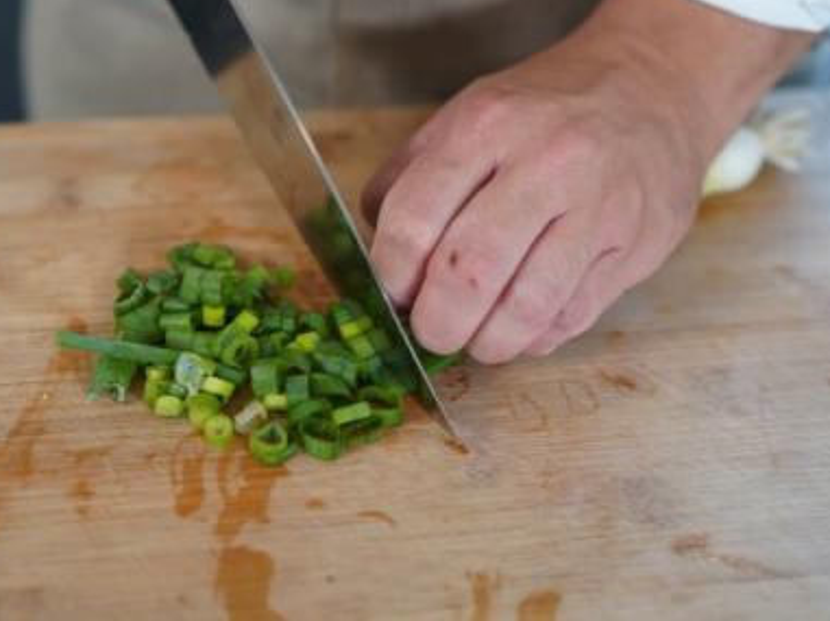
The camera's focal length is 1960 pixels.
Prompt: Guess how far the green onion piece @ <116, 347> is from the lens. I need it in cm.
Response: 61

Prompt: Guess the length of the green onion piece @ <116, 347>. I need it in cm.
Response: 4

